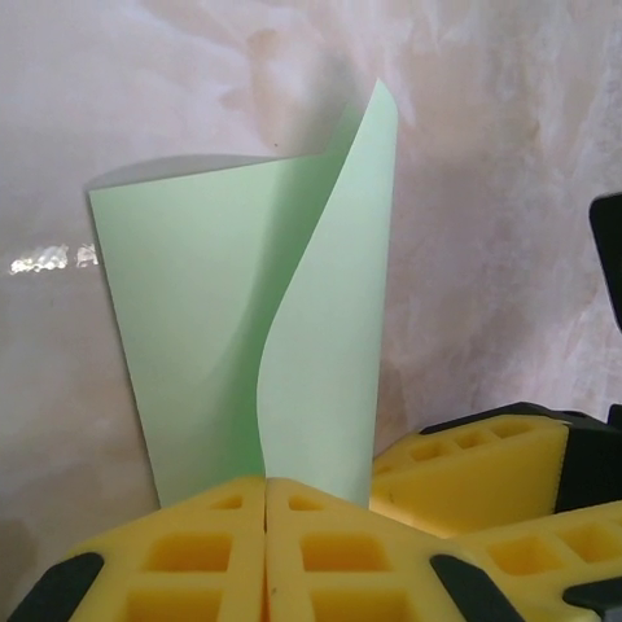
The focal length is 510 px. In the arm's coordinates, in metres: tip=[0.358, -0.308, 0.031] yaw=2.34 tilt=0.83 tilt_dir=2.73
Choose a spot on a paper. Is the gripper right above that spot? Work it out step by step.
Paper: pixel (246, 271)
Going straight down, the gripper lands at: (235, 485)
Gap right in the picture: about 0.004 m
Gap up in the picture: about 0.042 m
Picture right, in the arm's axes = (cos(yaw), sin(yaw)) = (cos(2.34), sin(2.34)) = (-0.696, 0.718)
Picture up, in the arm's axes = (-sin(yaw), cos(yaw)) = (-0.718, -0.696)
Move = gap right * picture right + gap up * picture up = 0.004 * (-0.696, 0.718) + 0.042 * (-0.718, -0.696) = (-0.033, -0.026) m
New position = tip + move = (0.358, -0.308) + (-0.033, -0.026) = (0.325, -0.334) m
Length of the move = sqrt((-0.033)^2 + (-0.026)^2) = 0.042 m
Lined up (within 0.02 m)? 0.042 >= 0.02, so no
